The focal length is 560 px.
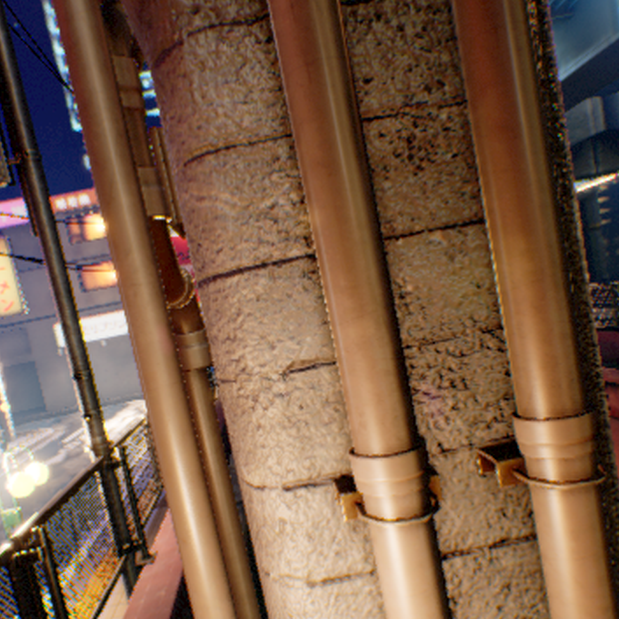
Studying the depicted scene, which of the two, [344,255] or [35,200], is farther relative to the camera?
[35,200]

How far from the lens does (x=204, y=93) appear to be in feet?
6.48

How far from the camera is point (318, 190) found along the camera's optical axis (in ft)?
5.42

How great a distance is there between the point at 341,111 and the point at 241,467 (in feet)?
4.37

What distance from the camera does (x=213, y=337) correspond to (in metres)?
2.16

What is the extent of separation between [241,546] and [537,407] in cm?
243

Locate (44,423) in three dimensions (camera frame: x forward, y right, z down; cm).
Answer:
(2995, -1477, 642)

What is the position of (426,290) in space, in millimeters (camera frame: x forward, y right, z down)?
(2039, 412, -58)

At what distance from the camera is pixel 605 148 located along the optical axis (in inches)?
1036

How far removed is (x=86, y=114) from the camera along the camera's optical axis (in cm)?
235

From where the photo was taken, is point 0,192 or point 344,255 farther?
point 0,192

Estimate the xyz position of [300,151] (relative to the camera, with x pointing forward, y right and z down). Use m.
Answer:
(1.68, -0.03, -0.45)

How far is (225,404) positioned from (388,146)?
1.13 m

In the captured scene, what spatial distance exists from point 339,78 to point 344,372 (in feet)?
2.73

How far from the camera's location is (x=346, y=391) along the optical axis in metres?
1.70

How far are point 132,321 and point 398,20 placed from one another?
151cm

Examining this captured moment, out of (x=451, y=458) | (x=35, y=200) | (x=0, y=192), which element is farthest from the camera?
(x=0, y=192)

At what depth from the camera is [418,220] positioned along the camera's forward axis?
2038 mm

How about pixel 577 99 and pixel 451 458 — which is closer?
pixel 451 458

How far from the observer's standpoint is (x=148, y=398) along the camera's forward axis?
2369mm

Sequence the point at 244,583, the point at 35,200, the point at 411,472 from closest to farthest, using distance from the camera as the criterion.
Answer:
the point at 411,472 < the point at 244,583 < the point at 35,200

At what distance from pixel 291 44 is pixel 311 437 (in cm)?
124

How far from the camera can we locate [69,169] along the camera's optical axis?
6122 cm
